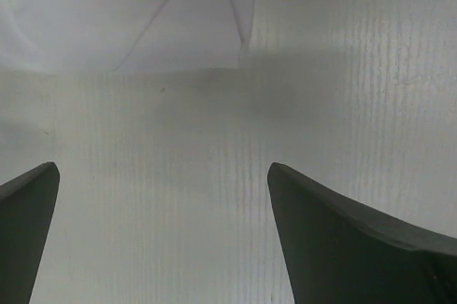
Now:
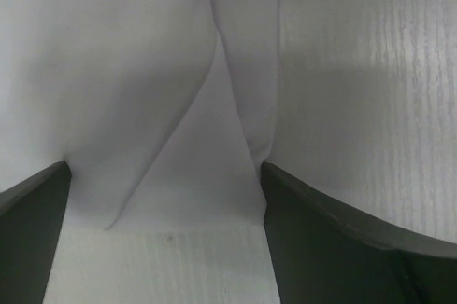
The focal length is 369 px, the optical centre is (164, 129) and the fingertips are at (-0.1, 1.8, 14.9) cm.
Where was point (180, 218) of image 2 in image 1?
[177, 59]
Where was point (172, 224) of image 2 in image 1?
[170, 64]
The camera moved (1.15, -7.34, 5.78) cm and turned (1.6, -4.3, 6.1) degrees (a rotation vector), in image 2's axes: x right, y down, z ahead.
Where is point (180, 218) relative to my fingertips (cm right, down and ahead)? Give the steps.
Match in image 1: (177, 59)
Lens distortion: small
Without the rotation = (177, 59) rotated by (-1.6, 4.3, -6.1) degrees = (198, 67)
Parallax in y = 67 - 218 = -151 px
Pixels from centre = 67 - 129 = -62 px
Depth = (focal length × move down - pixels from centre × move ahead) / parallax = (369 × (-7.34) - (-62) × 5.78) / (-151) = (-2708.46 - (-358.36)) / (-151) = -2350.1 / (-151) = 15.6 cm
Right of the camera = (x - centre x) × depth / focal length = (180 - 164) × 15.6 / 369 = 0.7 cm
Down from the camera = (y - centre y) × depth / focal length = (218 - 129) × 15.6 / 369 = 3.8 cm
From the fingertips = (right, down, depth) - fingertips = (0.7, 3.8, 15.6) - (-0.1, 1.8, 14.9) = (0.8, 2.0, 0.7) cm
Between the fingers? no
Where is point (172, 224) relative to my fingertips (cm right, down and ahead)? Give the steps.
Match in image 1: (170, 64)
Lens distortion: small
Without the rotation = (170, 64) rotated by (-1.6, 4.3, -6.1) degrees = (191, 73)
Parallax in y = 73 - 224 = -151 px
Pixels from centre = 73 - 129 = -56 px
Depth = (focal length × move down - pixels from centre × move ahead) / parallax = (369 × (-7.34) - (-56) × 5.78) / (-151) = (-2708.46 - (-323.68)) / (-151) = -2384.78 / (-151) = 15.8 cm
Right of the camera = (x - centre x) × depth / focal length = (172 - 164) × 15.8 / 369 = 0.3 cm
Down from the camera = (y - centre y) × depth / focal length = (224 - 129) × 15.8 / 369 = 4.1 cm
From the fingertips = (right, down, depth) - fingertips = (0.3, 4.1, 15.8) - (-0.1, 1.8, 14.9) = (0.4, 2.3, 0.9) cm
Between the fingers? no
